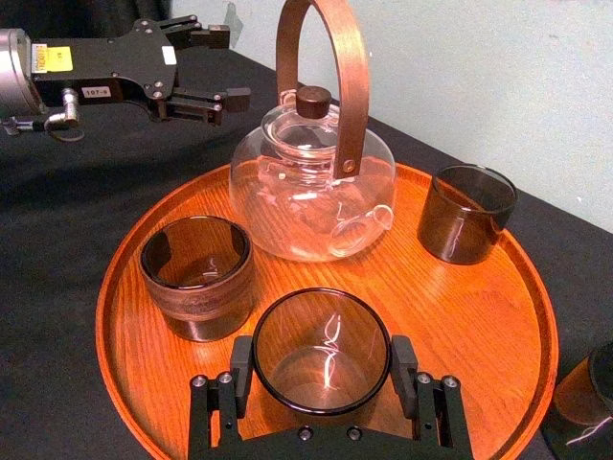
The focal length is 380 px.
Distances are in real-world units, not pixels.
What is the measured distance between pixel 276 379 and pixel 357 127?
15.4 cm

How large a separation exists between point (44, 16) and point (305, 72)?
56.4 centimetres

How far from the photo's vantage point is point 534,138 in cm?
37.7

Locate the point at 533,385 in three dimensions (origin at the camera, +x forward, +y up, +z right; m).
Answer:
(0.235, -0.094, 0.141)

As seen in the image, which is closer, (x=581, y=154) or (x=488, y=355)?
(x=488, y=355)

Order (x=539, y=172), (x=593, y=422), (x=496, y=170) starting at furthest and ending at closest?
1. (x=496, y=170)
2. (x=539, y=172)
3. (x=593, y=422)

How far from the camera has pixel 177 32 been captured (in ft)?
1.025

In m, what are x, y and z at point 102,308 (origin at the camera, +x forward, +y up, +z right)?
(0.255, -0.049, -0.140)

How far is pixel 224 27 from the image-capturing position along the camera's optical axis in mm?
329

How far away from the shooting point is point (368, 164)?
0.286 m

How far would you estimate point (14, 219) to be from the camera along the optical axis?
0.352 m

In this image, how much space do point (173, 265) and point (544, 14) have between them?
14.89 inches

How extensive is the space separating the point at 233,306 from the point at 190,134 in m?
0.317

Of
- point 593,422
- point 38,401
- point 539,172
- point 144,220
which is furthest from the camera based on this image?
point 539,172

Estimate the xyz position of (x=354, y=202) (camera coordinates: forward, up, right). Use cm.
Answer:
(27.6, 2.4, 3.4)

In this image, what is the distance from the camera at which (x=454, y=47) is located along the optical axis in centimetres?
40.2

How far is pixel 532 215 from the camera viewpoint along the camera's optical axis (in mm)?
369

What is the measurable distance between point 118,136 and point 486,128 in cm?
44.1

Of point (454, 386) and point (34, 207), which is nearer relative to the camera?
point (454, 386)

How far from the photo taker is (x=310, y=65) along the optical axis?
0.587 meters

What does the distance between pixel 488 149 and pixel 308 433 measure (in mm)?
392

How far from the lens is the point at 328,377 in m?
0.199

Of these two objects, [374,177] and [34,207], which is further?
[34,207]
